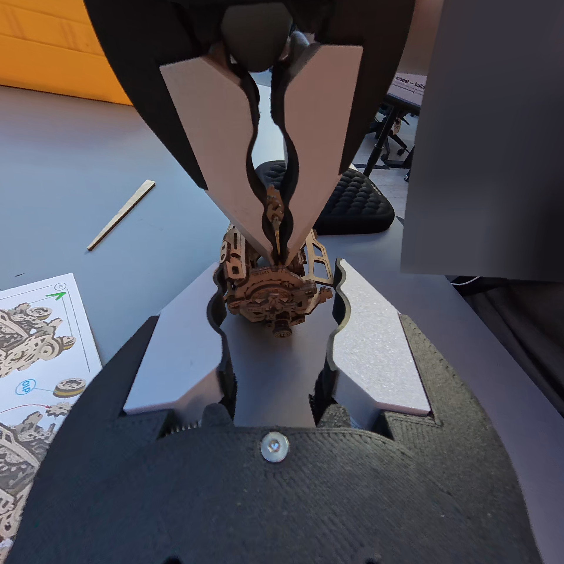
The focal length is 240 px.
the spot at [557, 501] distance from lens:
0.16m.
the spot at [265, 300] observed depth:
0.14m.
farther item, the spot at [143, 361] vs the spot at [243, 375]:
The spot at [243, 375].
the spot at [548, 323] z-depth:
0.22m.
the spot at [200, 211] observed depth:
0.24m.
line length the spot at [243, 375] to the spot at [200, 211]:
0.17m.
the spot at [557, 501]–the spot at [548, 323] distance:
0.14m.
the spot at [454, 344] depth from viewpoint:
0.22m.
